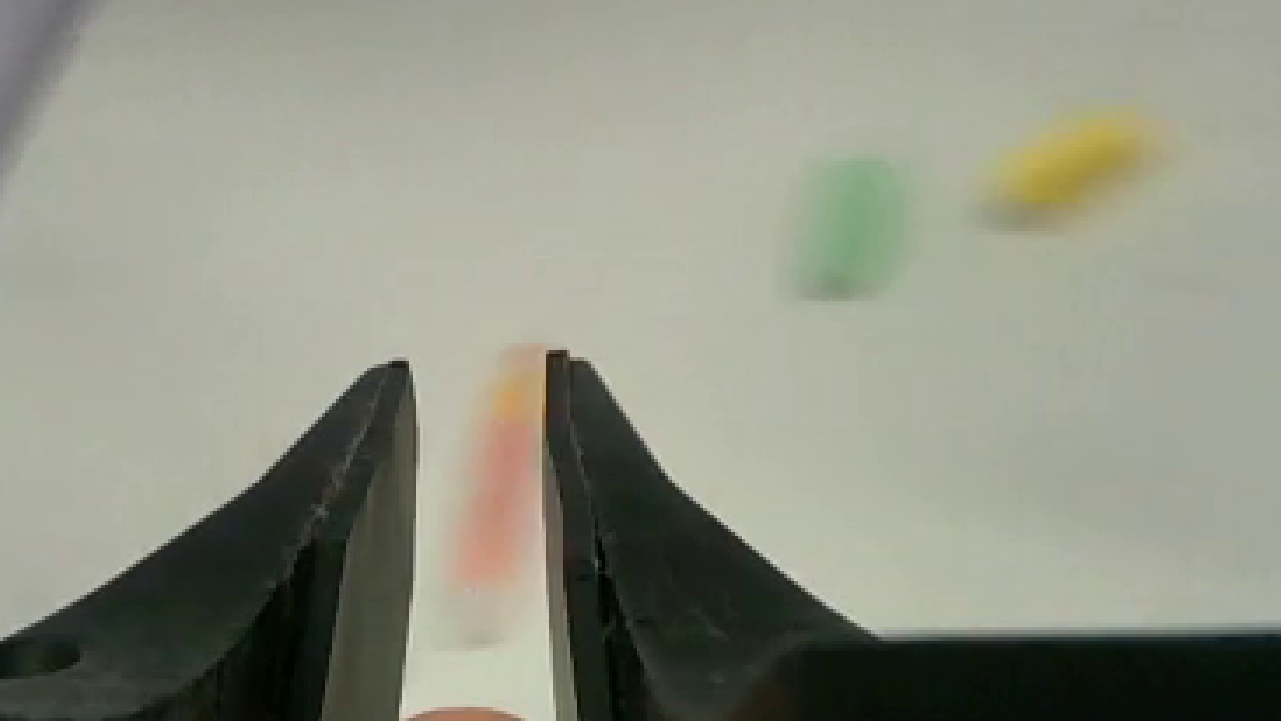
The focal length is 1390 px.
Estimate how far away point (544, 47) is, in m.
0.572
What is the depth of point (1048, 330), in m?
0.393
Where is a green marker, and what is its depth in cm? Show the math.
Location: (852, 218)
Endpoints: (807, 223), (901, 233)
Apparent size = sqrt((901 - 807)^2 + (233 - 223)^2) = 95 px
Real size: about 3.1 cm
Depth = focal length * real size / apparent size = 1390 * 3.1 / 95 = 45.4 cm
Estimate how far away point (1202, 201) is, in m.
0.387
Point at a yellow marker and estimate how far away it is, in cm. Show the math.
Location: (1086, 152)
Endpoints: (997, 213), (1140, 118)
Apparent size = sqrt((1140 - 997)^2 + (213 - 118)^2) = 172 px
Real size: about 5.0 cm
Depth = focal length * real size / apparent size = 1390 * 5.0 / 172 = 40.4 cm
